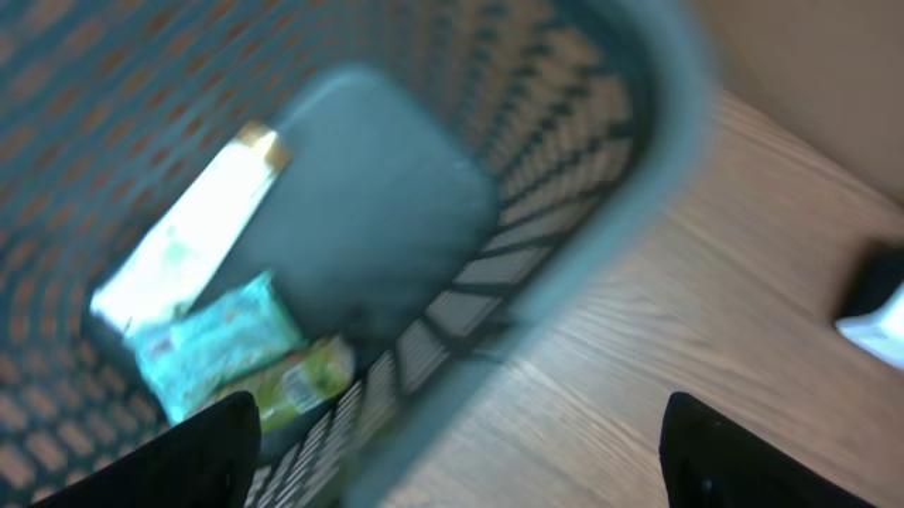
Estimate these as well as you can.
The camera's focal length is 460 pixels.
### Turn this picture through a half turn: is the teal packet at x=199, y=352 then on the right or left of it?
right

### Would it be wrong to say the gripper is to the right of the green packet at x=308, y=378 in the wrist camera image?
no

